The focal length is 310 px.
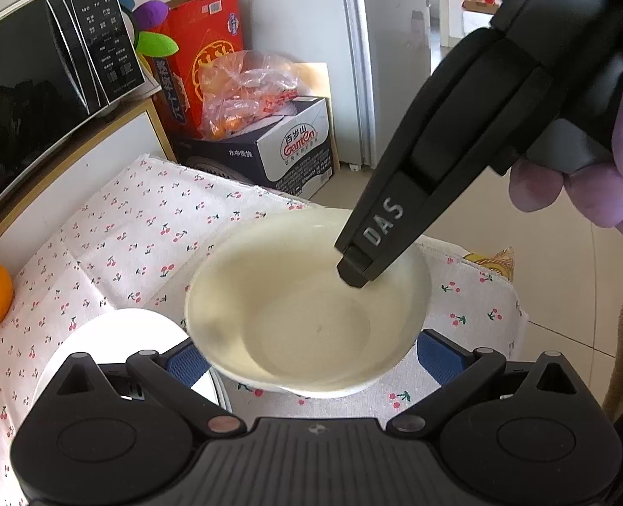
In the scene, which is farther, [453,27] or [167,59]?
[453,27]

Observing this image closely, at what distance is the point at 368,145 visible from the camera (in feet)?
2.55

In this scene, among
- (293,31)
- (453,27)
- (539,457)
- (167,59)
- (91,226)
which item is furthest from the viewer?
(453,27)

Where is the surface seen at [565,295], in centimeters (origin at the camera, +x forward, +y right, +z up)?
(53.5, 57.7, -9.3)

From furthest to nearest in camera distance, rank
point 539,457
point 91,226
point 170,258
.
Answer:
point 91,226 → point 170,258 → point 539,457

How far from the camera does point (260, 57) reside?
60.6 cm

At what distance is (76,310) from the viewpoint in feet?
0.85

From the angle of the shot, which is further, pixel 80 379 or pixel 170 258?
pixel 170 258

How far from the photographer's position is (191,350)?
0.12 m

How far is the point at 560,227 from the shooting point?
664 mm

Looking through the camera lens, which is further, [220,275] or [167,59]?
[167,59]

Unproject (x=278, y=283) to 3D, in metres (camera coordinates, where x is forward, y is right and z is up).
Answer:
(0.156, -0.017, -0.015)

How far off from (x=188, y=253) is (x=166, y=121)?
607 mm

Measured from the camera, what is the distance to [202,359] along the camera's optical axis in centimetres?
12.0

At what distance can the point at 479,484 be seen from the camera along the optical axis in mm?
34

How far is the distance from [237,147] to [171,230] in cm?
36.2

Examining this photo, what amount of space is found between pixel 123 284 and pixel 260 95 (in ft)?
1.69

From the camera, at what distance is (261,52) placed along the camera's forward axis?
60.2 cm

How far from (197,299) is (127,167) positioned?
0.44 meters

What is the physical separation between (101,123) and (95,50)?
0.15 metres

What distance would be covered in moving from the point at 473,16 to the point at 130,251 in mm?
3170

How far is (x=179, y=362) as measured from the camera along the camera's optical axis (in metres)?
0.11

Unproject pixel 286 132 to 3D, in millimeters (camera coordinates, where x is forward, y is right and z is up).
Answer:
(647, -55, 262)
